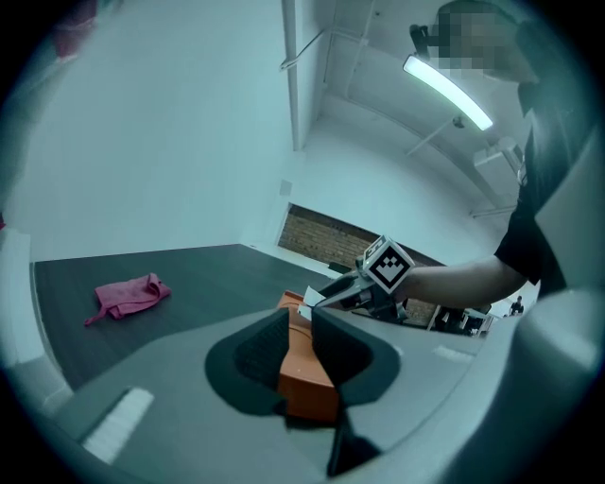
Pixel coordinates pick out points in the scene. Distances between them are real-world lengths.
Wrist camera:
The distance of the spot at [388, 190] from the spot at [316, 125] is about 1.5 m.
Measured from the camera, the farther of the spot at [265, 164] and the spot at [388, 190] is the spot at [388, 190].
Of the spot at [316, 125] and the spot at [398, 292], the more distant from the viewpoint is the spot at [316, 125].
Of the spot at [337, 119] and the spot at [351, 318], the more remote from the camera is the spot at [337, 119].
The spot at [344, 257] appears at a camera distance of 2.0 m.
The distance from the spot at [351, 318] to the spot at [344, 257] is 2.1 m.
